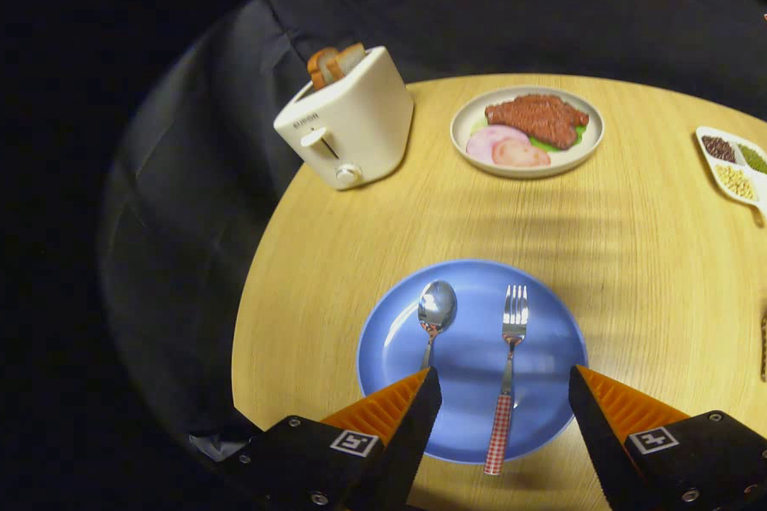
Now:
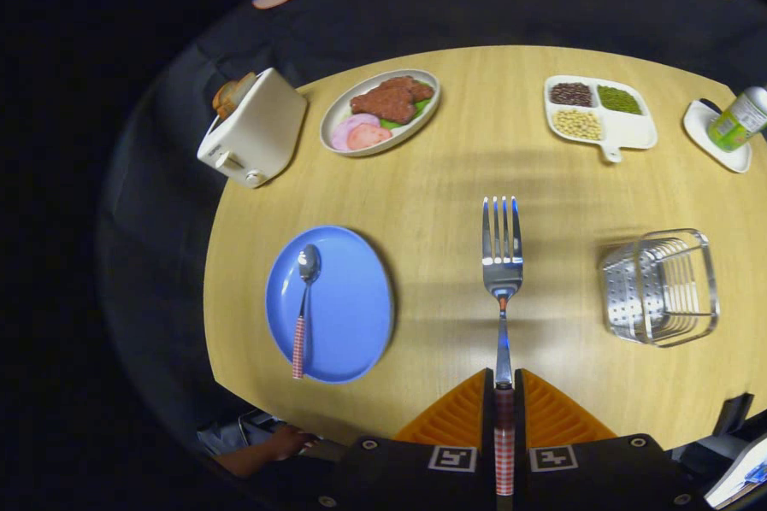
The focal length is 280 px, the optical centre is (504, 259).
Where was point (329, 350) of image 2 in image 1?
[458, 422]
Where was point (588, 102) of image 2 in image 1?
[734, 159]
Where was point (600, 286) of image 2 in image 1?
[764, 340]
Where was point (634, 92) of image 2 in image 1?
[761, 152]
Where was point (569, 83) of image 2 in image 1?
[713, 136]
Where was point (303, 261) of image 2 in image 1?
[430, 305]
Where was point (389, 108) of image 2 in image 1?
[543, 126]
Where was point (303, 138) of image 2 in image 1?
[413, 142]
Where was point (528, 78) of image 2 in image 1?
[671, 123]
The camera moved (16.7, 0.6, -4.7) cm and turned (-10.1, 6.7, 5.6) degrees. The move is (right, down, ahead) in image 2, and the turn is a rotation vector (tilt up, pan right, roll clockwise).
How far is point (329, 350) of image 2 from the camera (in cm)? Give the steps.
In image 1: (458, 422)
Lens distortion: too large to triangulate
Depth ≈ 28.8 cm
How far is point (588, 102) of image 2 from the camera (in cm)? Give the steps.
In image 1: (734, 159)
Lens distortion: too large to triangulate
Depth ≈ 33.2 cm
